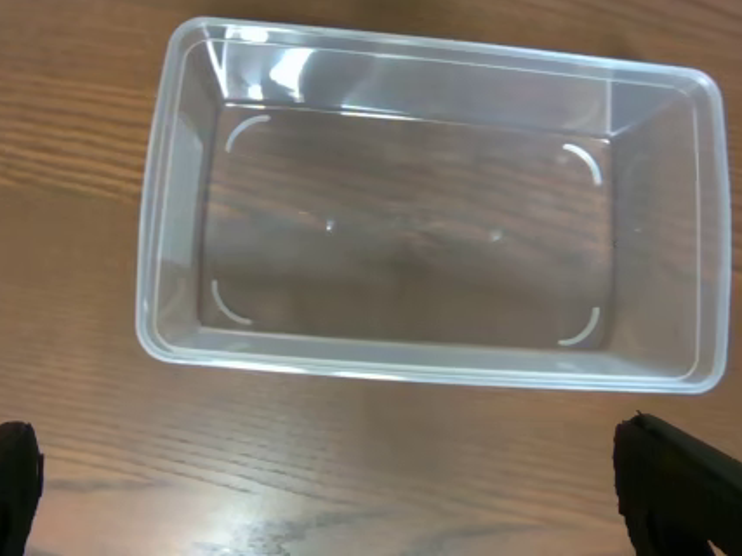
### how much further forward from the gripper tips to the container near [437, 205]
around 12.0 in

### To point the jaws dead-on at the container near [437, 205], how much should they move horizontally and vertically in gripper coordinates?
right 2.5 in / down 3.2 in

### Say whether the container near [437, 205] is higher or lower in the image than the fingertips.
higher

